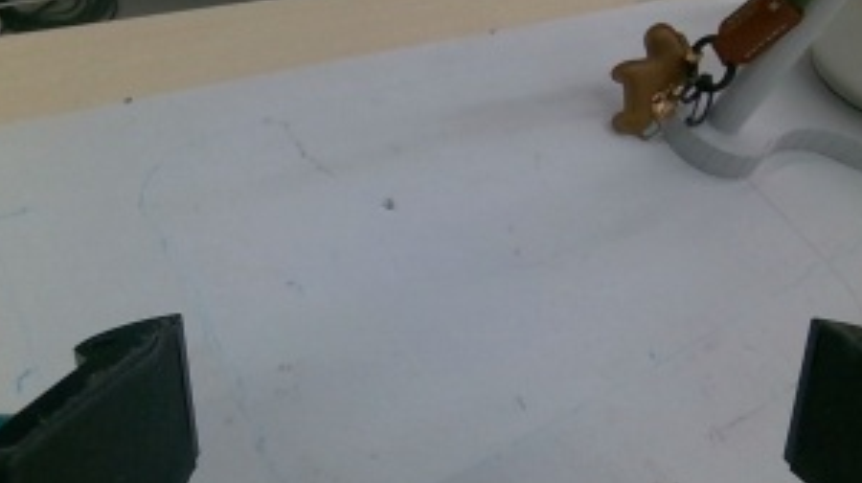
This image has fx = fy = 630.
Which side of the frame should the arm head for if it wants to avoid the small brown gingerbread-man charm at pixel 653,76: left or right?
Left.
Does dragging the small brown gingerbread-man charm at pixel 653,76 leftward take it away from the middle of the image?
No.
